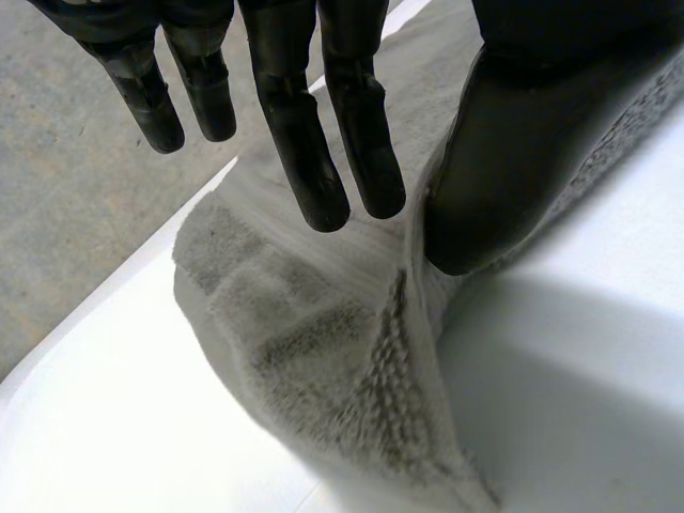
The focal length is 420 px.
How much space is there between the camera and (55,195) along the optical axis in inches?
20.80

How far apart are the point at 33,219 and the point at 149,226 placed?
0.13 metres

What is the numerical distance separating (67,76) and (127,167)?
12.3 centimetres

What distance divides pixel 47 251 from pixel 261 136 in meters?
0.33

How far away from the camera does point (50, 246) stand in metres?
0.54

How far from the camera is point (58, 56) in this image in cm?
50.3

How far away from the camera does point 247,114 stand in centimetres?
62.6

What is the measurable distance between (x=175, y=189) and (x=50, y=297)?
8.50 inches

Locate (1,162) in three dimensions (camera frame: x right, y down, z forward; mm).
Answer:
(-407, -116, 496)

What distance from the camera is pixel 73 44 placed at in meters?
0.51

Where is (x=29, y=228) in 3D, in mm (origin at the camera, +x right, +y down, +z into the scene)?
(-394, -40, 522)

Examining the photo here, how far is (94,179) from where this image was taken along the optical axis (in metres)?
0.55

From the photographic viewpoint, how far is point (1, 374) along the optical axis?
539 millimetres

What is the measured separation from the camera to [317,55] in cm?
65.3

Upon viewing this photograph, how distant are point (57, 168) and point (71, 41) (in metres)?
0.15

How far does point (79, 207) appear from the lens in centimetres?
54.4

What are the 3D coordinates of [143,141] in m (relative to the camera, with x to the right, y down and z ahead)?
(-0.270, -0.161, 0.566)
